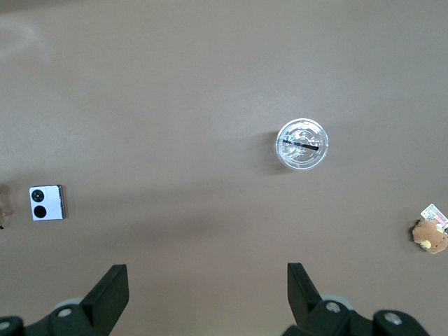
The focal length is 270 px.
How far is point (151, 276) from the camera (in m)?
0.685
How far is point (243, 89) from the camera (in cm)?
63.2
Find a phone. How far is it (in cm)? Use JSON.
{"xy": [45, 197], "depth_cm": 65.6}
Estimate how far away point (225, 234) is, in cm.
66.8
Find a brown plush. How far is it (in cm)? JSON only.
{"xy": [428, 234], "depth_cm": 62.7}
